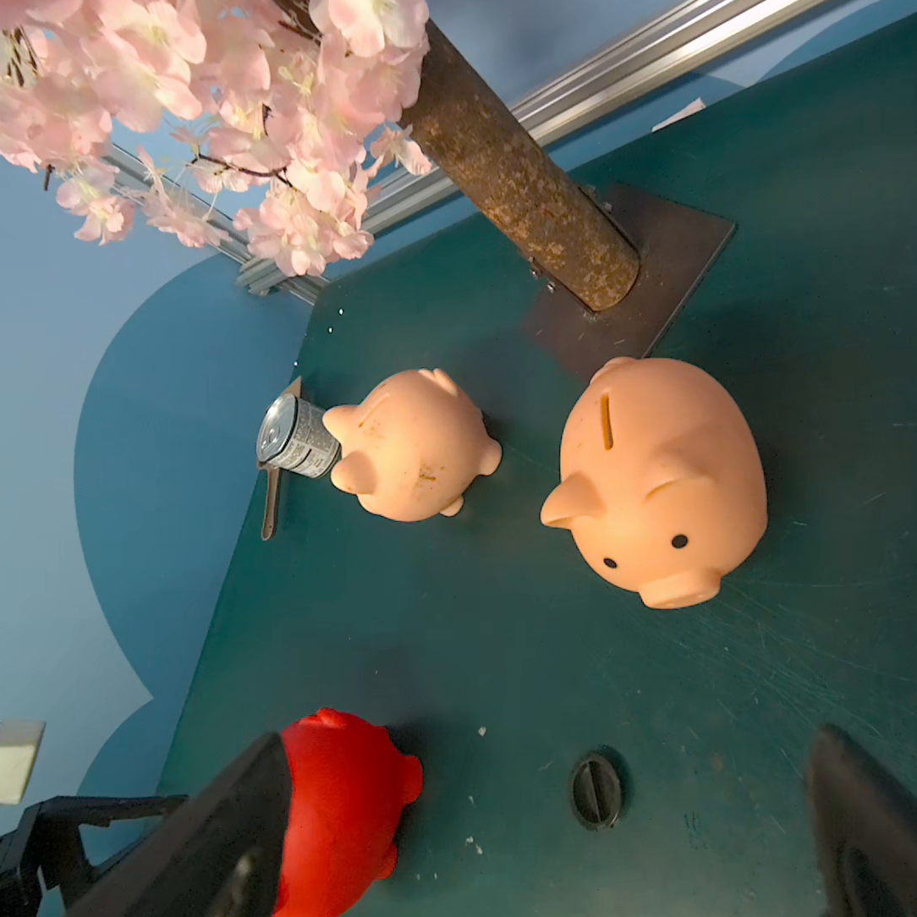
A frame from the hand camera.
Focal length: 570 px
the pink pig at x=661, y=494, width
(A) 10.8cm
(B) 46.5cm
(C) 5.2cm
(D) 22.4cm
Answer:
(A) 10.8cm
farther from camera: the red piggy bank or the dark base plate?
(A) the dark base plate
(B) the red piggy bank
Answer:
(A) the dark base plate
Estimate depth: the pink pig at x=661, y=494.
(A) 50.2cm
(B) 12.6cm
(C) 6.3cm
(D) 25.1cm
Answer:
(D) 25.1cm
